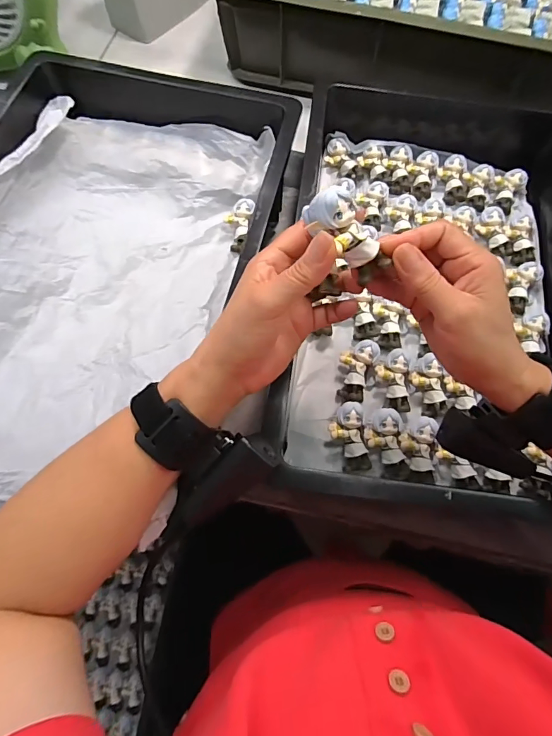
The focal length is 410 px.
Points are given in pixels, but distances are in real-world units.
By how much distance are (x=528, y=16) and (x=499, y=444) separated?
0.585m

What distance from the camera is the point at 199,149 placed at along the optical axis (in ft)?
1.513

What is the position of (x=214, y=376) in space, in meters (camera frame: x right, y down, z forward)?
(-0.036, 0.004, 0.250)

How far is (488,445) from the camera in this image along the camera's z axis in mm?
291

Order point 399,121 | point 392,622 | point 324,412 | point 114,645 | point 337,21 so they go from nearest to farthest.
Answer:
point 392,622, point 324,412, point 337,21, point 399,121, point 114,645

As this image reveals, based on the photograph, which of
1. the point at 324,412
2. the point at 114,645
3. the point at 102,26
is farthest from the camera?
the point at 114,645

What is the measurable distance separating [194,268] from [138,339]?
10.5 centimetres

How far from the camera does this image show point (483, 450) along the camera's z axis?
0.294 metres

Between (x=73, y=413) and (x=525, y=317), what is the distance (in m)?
0.445

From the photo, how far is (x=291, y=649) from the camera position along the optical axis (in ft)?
0.810

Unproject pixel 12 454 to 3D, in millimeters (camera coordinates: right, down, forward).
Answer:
(-194, 62, 323)

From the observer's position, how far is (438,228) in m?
0.251

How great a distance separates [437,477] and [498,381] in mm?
154

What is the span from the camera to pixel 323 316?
11.81 inches

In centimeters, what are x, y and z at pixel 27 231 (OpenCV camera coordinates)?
(-24.7, -13.9, 42.1)

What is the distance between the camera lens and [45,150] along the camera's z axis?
448mm

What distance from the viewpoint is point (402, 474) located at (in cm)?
37.7

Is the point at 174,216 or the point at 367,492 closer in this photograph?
the point at 367,492

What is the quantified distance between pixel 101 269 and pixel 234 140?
0.670 ft

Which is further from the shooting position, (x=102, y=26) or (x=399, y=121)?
(x=102, y=26)

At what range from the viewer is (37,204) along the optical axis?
0.434m

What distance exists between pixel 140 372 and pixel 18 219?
0.706 feet

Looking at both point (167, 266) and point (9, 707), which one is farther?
point (167, 266)
